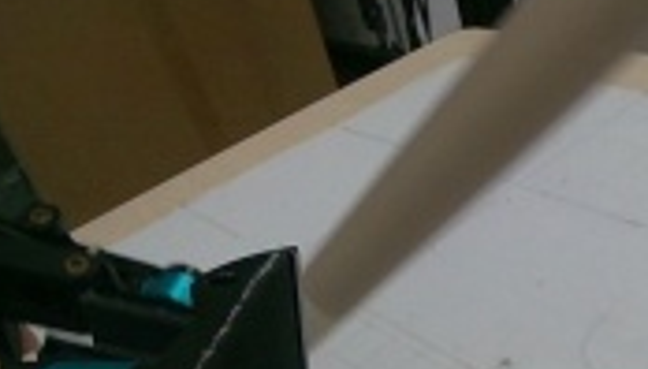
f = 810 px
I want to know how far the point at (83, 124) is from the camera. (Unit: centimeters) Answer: Maybe 198.6 cm.
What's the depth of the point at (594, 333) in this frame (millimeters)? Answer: Looks like 338 mm.
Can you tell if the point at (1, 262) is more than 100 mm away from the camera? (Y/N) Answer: Y.
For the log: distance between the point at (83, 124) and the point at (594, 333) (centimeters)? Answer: It's about 177.8 cm.
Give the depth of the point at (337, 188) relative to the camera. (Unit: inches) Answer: 21.3 in, roughly.
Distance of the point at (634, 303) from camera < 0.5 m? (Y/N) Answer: Y.
